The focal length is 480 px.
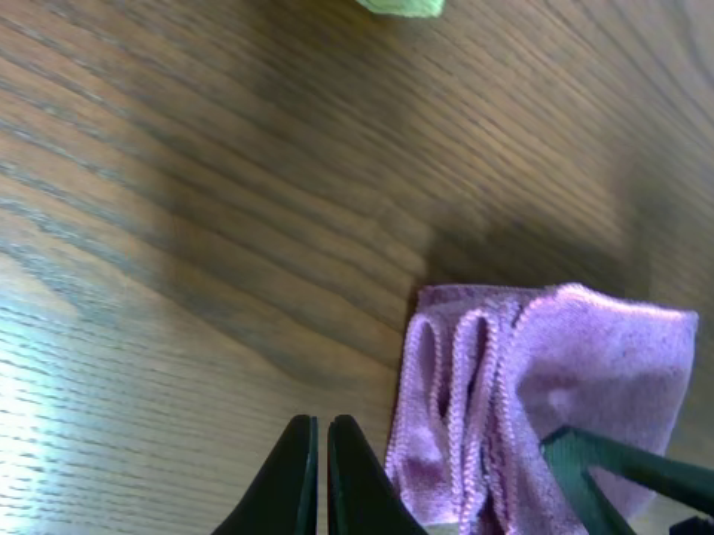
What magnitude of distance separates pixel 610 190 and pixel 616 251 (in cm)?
3.3

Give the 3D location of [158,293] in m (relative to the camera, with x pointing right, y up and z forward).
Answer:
(-0.068, -0.009, 0.161)

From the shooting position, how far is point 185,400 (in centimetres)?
16.9

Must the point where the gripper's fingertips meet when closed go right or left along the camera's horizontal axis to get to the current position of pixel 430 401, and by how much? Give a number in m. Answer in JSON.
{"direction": "right", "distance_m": 0.038}

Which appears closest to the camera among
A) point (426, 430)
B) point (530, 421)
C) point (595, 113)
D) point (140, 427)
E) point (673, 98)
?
point (140, 427)

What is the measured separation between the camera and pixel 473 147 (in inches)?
8.44

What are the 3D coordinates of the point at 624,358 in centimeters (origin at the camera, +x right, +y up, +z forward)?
(10.5, -3.6, 19.8)

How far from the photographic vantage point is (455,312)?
0.18 m

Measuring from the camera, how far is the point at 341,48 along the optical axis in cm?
18.1

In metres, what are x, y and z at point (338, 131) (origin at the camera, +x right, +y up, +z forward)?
(-0.007, 0.052, 0.185)

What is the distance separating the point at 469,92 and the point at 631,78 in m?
0.10

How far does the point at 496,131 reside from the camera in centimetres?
21.9

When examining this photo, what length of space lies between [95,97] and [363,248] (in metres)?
0.11

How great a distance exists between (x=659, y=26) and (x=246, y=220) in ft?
0.79

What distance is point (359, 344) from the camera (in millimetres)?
200

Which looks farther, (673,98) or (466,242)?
(673,98)

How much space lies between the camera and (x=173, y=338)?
0.17 metres

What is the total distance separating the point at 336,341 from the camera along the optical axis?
19.5 centimetres

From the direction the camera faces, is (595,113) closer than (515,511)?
No

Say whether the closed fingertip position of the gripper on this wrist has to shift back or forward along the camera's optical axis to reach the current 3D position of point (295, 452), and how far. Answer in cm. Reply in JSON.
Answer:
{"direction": "back", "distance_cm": 2.0}

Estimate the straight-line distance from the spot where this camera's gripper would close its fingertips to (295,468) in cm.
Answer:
2.6

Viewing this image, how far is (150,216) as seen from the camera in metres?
0.16

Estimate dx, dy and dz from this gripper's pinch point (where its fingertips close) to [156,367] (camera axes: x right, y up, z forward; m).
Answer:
(-0.061, -0.001, 0.068)

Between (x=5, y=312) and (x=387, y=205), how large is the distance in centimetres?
14.0

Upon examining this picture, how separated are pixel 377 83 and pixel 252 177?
0.06 meters

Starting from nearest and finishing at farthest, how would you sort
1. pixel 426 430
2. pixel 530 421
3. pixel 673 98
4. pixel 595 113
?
pixel 530 421
pixel 426 430
pixel 595 113
pixel 673 98
